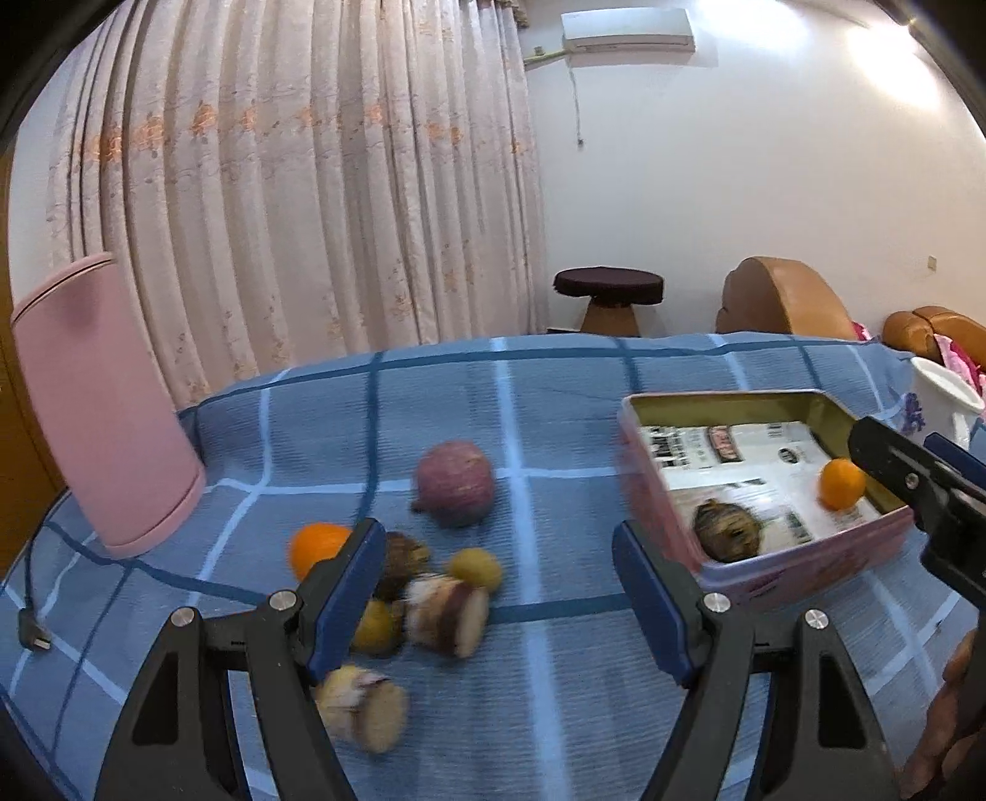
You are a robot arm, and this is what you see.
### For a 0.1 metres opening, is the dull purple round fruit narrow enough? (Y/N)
Y.

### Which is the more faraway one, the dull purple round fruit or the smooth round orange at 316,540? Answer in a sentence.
Comparing how far the dull purple round fruit and the smooth round orange at 316,540 are from the camera, the farther is the dull purple round fruit.

